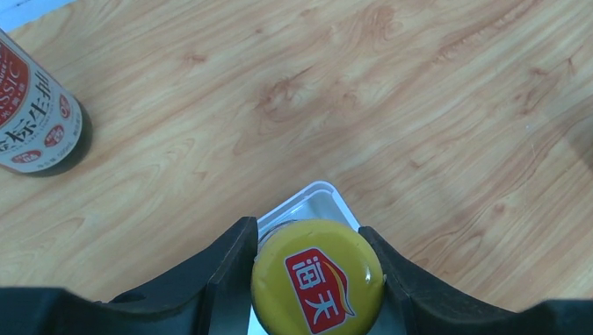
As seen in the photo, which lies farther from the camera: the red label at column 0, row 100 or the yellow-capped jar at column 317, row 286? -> The red label.
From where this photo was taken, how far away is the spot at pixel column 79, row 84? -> 28.7 centimetres.
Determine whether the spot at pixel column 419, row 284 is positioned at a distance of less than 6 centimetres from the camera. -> No.
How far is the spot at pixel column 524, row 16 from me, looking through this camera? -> 36.2 centimetres.
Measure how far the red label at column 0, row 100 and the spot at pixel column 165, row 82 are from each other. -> 13.0 centimetres.
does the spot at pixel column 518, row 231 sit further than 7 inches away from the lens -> Yes.
